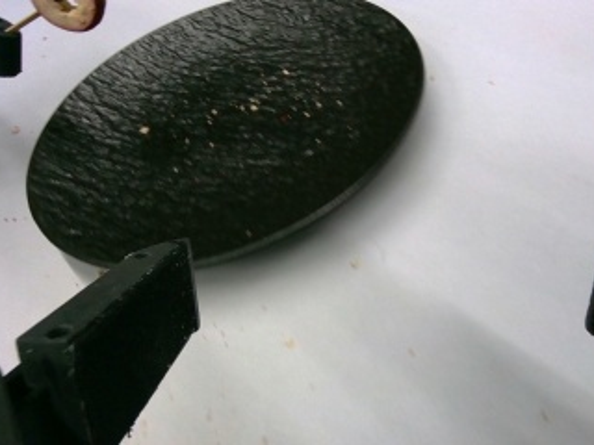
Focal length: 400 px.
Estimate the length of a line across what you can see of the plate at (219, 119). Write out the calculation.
Real size ≈ 19.9 cm
Edges: (38, 223), (411, 37)
Apparent size = √((411 − 38)² + (223 − 37)²) = 417 px
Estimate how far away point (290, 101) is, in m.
0.218
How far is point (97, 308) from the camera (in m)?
0.062
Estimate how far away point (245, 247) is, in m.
0.149
